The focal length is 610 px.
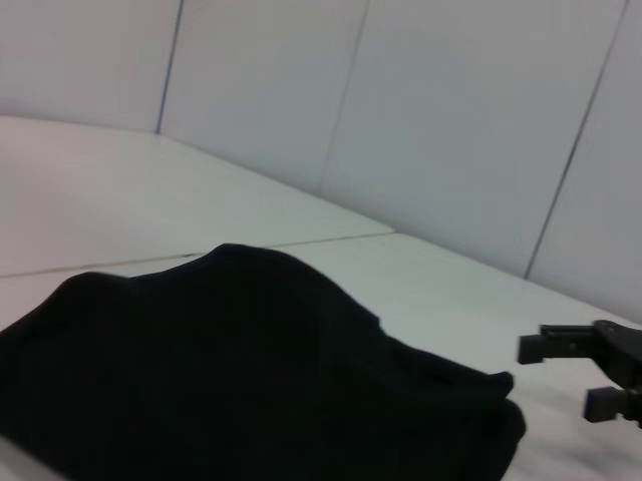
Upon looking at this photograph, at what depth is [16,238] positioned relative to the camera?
51.3 centimetres

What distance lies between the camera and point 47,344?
14.15 inches

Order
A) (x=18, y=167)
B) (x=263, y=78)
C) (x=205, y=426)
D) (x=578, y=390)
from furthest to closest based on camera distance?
(x=263, y=78) → (x=18, y=167) → (x=578, y=390) → (x=205, y=426)

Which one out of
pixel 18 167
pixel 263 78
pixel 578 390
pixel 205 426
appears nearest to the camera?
pixel 205 426

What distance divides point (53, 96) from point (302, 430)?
35.29 inches

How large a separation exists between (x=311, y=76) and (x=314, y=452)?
84.3 cm

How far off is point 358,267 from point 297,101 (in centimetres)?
47.2

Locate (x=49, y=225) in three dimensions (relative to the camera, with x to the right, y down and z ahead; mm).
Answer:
(-243, -17, 567)

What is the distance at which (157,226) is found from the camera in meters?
0.655

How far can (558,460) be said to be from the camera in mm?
401

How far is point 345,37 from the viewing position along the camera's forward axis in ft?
3.388

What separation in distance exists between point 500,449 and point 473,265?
0.546m

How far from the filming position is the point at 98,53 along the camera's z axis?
107.8 centimetres

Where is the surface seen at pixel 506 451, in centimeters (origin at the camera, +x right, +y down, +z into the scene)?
(12.1, 13.0, 38.8)

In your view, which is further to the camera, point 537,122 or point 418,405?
point 537,122

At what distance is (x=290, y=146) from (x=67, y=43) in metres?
0.408

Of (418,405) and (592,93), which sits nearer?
(418,405)

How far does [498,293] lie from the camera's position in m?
0.788

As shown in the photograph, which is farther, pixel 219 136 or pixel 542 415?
pixel 219 136

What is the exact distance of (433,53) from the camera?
3.155 feet

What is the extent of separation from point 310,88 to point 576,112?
1.438 ft

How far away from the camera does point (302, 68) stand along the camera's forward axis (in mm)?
1077

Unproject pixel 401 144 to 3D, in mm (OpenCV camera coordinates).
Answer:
(144, -164, 1003)
